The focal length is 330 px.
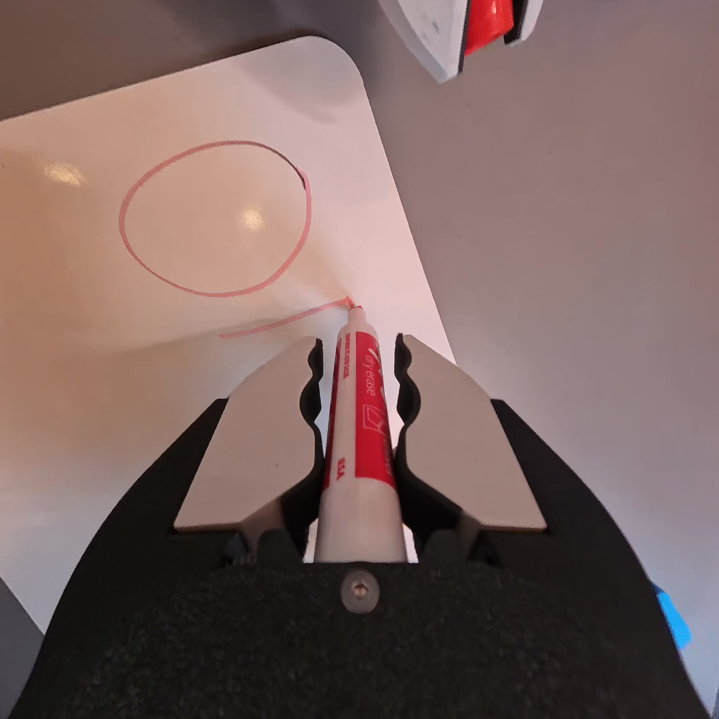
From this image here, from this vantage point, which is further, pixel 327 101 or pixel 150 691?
pixel 327 101

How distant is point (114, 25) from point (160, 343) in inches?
4.88

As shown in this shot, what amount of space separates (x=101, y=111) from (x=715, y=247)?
0.329m

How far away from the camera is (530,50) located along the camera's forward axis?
0.163 meters

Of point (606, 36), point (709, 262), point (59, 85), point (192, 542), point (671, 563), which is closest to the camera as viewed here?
point (192, 542)

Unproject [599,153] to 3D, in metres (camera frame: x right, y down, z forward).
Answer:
(0.129, -0.111, 0.177)

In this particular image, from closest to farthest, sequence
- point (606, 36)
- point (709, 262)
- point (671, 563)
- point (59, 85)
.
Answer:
point (59, 85), point (606, 36), point (709, 262), point (671, 563)

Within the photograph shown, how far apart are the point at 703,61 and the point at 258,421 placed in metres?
0.300

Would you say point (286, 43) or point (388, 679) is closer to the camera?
point (388, 679)

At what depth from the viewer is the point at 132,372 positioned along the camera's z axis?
0.472 feet

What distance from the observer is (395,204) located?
0.520ft

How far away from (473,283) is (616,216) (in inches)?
3.72

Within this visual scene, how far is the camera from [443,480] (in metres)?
0.070

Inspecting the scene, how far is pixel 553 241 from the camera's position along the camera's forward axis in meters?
0.178

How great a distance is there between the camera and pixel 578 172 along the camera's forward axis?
6.94 inches

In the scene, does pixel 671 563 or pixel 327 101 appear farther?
pixel 671 563

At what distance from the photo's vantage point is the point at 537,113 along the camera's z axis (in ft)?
0.550

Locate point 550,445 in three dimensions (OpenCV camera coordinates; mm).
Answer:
(114, 51, 195)

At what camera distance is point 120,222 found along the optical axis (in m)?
0.136

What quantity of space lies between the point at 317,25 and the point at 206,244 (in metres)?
0.106

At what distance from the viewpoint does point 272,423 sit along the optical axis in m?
0.086

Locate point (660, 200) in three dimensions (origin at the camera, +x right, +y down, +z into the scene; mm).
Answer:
(173, -91, 189)

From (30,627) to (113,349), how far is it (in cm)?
13.4
